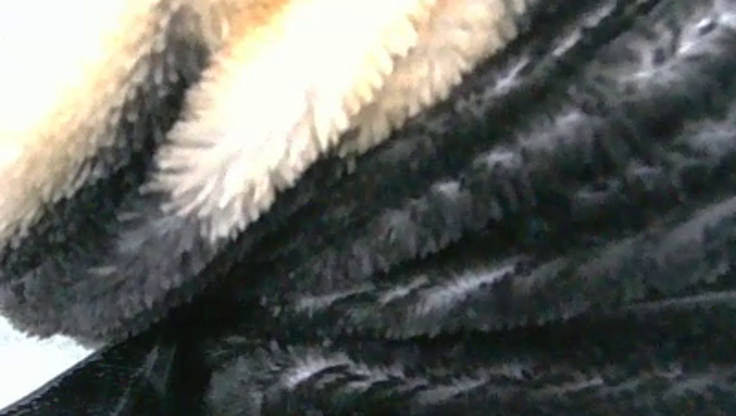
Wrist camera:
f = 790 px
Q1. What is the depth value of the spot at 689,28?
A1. 0.075 m

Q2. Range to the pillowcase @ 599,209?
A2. 0.084 m

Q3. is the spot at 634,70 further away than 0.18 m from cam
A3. no

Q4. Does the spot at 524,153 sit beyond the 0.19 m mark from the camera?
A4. no

